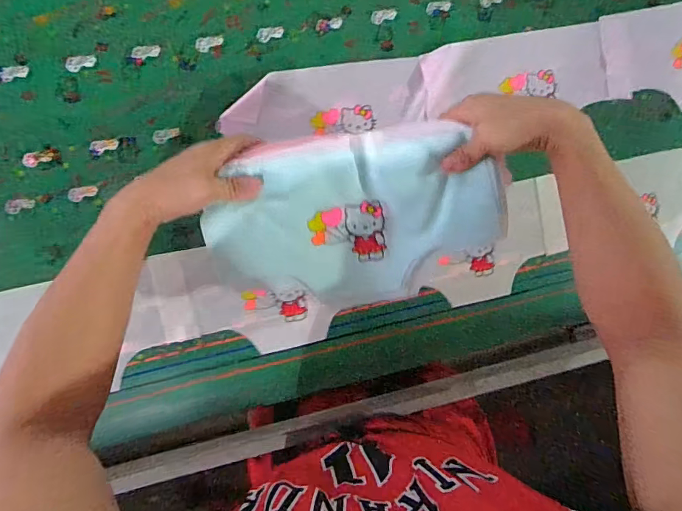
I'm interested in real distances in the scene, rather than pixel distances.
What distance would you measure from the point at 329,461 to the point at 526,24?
0.63m

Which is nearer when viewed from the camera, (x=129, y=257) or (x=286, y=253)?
(x=129, y=257)

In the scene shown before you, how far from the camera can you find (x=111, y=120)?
0.54 m

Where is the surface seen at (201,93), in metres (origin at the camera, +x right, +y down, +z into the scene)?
(-0.177, -0.206, 0.551)

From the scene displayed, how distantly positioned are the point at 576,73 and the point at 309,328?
515 millimetres

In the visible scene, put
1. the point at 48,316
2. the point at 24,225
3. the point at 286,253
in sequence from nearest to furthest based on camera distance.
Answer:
the point at 48,316, the point at 286,253, the point at 24,225

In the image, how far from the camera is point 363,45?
22.26 inches

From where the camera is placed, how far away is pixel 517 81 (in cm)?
58.2

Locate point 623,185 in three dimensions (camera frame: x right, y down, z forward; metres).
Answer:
(0.252, -0.062, 0.369)

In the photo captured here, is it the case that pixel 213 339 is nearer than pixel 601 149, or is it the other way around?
pixel 601 149

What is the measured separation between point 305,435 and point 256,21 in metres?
0.56

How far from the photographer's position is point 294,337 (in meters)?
0.58

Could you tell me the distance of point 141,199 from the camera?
1.324 feet

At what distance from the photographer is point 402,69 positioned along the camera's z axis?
567mm

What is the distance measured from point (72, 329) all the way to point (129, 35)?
371 millimetres

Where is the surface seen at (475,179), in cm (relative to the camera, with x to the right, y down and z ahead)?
(13.7, -7.7, 42.7)

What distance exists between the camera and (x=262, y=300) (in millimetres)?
575

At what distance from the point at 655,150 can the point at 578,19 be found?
0.23 metres

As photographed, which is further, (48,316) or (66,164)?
(66,164)

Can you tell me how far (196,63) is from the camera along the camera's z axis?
0.55 metres

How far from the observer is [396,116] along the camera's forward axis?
0.57m

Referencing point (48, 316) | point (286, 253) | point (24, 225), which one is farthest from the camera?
point (24, 225)

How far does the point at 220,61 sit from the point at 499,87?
0.37 metres
